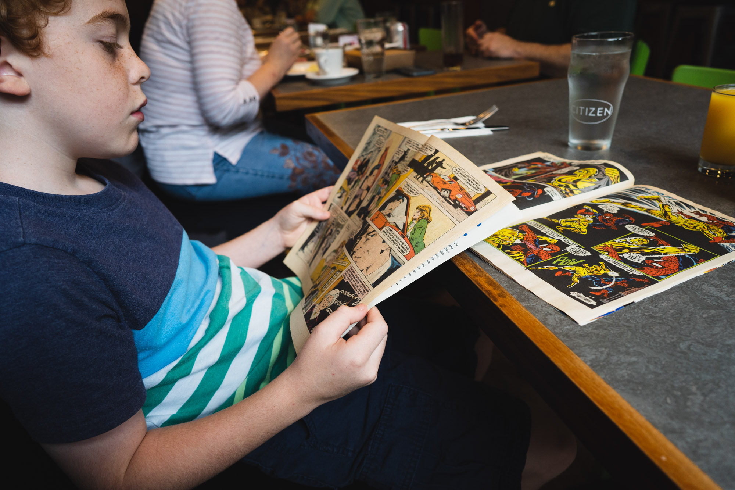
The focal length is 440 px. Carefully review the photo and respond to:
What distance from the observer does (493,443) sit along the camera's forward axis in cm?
57

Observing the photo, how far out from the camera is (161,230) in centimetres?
66

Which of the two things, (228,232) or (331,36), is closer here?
(228,232)

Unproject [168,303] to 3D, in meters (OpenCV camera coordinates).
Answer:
(-0.26, 0.08, 0.58)

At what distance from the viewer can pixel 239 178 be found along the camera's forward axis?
1459mm

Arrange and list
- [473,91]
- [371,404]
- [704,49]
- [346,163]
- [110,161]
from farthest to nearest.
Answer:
[704,49]
[473,91]
[346,163]
[110,161]
[371,404]

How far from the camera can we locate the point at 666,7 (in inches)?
115

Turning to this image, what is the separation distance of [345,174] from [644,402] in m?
0.58

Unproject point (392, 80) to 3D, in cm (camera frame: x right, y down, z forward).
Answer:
(8, -54, 146)

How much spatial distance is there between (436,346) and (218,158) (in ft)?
3.33

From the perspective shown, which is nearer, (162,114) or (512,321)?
(512,321)

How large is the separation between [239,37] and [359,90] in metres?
0.42

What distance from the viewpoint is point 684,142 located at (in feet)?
2.51

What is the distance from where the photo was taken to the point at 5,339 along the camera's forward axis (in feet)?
1.31

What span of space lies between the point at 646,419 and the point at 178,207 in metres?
1.47

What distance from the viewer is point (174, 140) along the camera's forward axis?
144cm

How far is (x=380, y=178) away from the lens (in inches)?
26.0

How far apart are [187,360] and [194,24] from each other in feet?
3.56

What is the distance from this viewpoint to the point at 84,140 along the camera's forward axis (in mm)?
532

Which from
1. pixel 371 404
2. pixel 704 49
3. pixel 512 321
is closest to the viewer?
pixel 512 321

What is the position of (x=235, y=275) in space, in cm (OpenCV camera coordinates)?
(-22, 5, 73)

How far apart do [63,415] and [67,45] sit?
0.39 m
